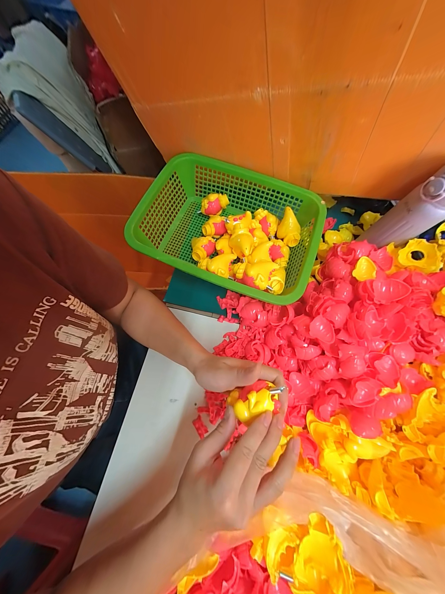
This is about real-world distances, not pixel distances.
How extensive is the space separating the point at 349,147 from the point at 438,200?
0.159 m

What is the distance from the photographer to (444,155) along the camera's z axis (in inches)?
11.13

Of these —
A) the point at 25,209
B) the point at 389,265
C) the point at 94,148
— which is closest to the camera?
the point at 25,209

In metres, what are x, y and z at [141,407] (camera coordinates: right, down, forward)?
(-0.147, 0.199, 0.351)

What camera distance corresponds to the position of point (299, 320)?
0.335 metres

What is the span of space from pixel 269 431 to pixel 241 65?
42.2 centimetres

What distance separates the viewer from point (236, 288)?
1.104ft

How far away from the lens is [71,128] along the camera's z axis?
593 millimetres

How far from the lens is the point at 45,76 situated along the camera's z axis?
53.4 cm

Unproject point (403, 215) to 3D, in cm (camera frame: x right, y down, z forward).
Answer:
(30.8, -13.9, 33.1)

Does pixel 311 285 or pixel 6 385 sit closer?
pixel 6 385

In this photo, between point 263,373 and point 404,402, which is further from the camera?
point 404,402

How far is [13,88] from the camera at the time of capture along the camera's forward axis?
48.2cm

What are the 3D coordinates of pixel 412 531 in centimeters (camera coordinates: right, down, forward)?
(23.3, 28.8, 23.8)

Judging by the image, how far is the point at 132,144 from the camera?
596 millimetres

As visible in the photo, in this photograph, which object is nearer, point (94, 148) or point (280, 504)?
point (280, 504)

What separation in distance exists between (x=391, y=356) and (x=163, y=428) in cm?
39.2

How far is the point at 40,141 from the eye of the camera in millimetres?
607

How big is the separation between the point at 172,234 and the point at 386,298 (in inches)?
17.41

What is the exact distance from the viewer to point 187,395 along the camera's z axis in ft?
1.173

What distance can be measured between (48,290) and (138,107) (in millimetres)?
381

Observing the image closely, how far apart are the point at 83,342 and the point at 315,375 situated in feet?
1.146

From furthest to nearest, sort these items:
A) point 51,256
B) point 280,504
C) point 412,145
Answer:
1. point 412,145
2. point 280,504
3. point 51,256
